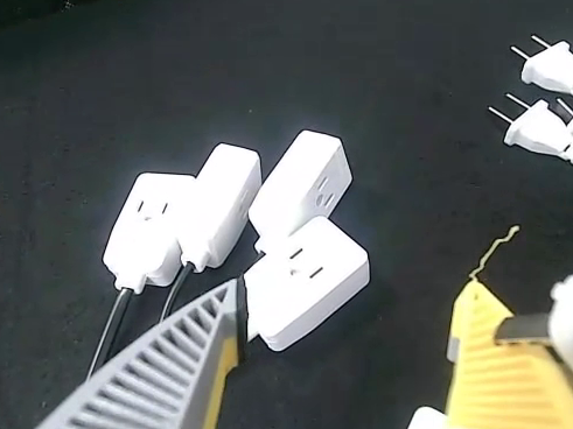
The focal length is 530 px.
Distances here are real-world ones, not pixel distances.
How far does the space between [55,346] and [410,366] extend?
0.492 feet

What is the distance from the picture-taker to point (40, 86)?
36.7cm

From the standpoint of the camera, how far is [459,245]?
244mm

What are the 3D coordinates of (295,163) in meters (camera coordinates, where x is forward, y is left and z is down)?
(0.240, -0.004, -0.023)

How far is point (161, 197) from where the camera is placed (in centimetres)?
25.0

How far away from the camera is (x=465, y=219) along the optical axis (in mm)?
253

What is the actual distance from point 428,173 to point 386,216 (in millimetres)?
37

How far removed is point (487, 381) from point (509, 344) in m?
0.011

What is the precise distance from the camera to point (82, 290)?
0.248 m

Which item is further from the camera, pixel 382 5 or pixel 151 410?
pixel 382 5

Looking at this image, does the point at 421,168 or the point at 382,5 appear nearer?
the point at 421,168

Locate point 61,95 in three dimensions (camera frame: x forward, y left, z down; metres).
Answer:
(0.358, 0.154, -0.082)

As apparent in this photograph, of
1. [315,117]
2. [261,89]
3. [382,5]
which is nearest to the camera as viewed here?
[315,117]

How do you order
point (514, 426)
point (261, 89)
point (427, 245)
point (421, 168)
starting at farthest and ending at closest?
point (261, 89), point (421, 168), point (427, 245), point (514, 426)

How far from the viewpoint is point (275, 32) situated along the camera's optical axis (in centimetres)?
38.0

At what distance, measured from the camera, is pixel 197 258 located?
9.16 inches

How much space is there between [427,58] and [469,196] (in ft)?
0.392

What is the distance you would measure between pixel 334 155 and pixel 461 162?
76 mm

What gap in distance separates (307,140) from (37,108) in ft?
0.674

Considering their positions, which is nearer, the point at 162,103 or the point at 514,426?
the point at 514,426

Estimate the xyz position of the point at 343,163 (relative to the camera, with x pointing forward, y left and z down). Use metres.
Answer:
(0.256, -0.028, -0.024)

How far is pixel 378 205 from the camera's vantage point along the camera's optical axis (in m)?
0.264

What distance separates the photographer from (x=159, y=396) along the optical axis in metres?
0.088
